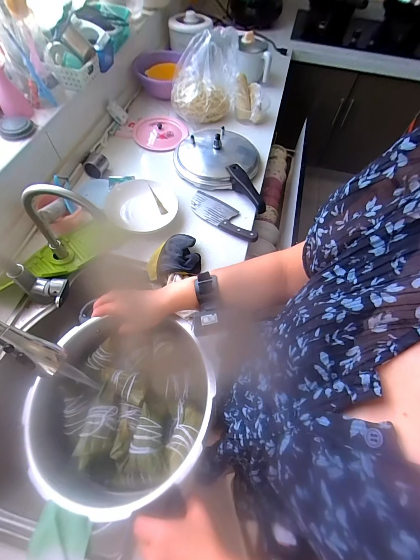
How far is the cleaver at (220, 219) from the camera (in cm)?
76.3
